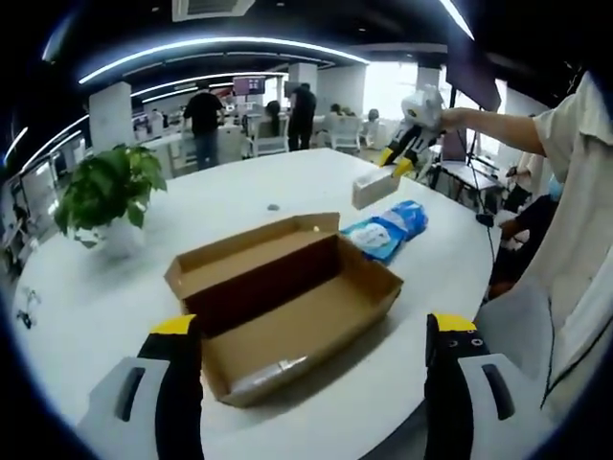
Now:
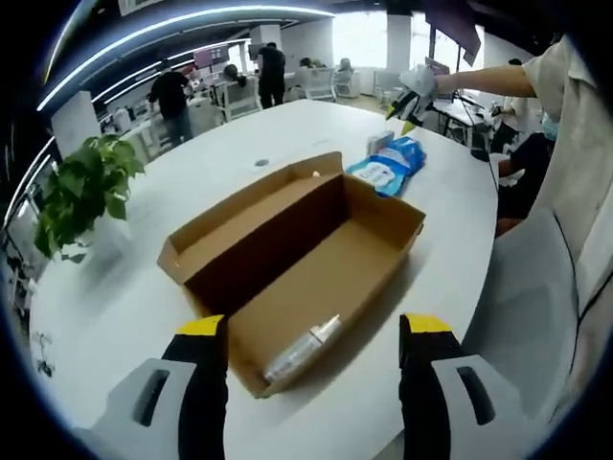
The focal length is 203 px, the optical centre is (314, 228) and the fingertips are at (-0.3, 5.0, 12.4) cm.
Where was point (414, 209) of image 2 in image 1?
[393, 275]
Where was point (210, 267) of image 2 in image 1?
[208, 292]
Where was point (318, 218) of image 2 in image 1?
[309, 269]
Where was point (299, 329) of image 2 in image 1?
[270, 359]
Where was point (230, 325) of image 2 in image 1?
[212, 344]
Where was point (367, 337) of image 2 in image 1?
[334, 376]
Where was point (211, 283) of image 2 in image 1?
[207, 305]
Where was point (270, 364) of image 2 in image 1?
[238, 383]
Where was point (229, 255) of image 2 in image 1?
[227, 285]
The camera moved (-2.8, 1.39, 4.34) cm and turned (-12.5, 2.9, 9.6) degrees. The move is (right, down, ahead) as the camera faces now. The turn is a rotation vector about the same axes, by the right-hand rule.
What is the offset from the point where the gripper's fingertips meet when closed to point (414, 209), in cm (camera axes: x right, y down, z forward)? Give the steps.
Same point in image 1: (393, 275)
Lens distortion: too large to triangulate
Depth by eye ≈ 25.5 cm
Right of the camera ≈ 13.8 cm
Down from the camera ≈ -2.6 cm
From the fingertips = (right, down, depth) - fingertips = (13.8, -2.6, 25.5) - (-0.3, 5.0, 12.4) = (14.1, -7.6, 13.1) cm
Between the fingers? no
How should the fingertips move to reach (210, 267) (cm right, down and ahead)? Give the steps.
Same point in image 1: (208, 292)
Lens distortion: too large to triangulate
Depth by eye ≈ 21.7 cm
Right of the camera ≈ -12.4 cm
Down from the camera ≈ 4.7 cm
From the fingertips = (right, down, depth) - fingertips = (-12.4, 4.7, 21.7) - (-0.3, 5.0, 12.4) = (-12.1, -0.3, 9.3) cm
Between the fingers? no
